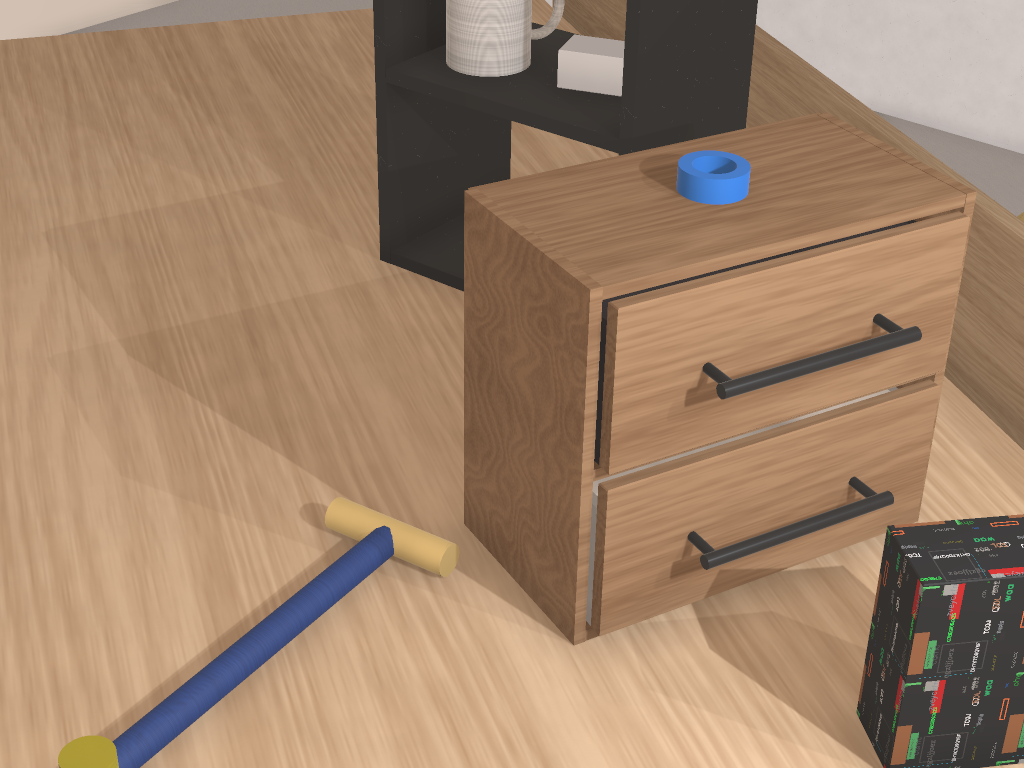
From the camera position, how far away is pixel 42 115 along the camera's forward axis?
2.025 m

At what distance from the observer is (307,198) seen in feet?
6.001

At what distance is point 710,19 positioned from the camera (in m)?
1.475

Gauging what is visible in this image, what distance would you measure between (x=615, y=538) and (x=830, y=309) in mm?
218

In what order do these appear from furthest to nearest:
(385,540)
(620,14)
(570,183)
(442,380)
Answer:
(620,14) > (442,380) > (385,540) > (570,183)

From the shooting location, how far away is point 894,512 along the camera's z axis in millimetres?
1279

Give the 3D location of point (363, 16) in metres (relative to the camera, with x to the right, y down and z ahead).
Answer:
(-0.215, -0.532, 2.368)

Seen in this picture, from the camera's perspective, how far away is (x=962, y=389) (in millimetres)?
1543

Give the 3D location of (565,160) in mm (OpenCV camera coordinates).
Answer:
(63, -264, 1932)

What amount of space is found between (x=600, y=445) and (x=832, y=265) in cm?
20.1

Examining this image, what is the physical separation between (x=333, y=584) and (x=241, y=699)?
0.381 feet

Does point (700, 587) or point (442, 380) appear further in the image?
point (442, 380)

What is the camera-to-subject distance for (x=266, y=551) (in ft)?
4.168

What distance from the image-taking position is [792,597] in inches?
48.51

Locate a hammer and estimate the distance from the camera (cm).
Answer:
[288, 621], 116.3 cm

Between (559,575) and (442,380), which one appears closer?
(559,575)

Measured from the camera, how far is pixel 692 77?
1.484 meters

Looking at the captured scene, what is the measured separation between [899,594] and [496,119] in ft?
2.895
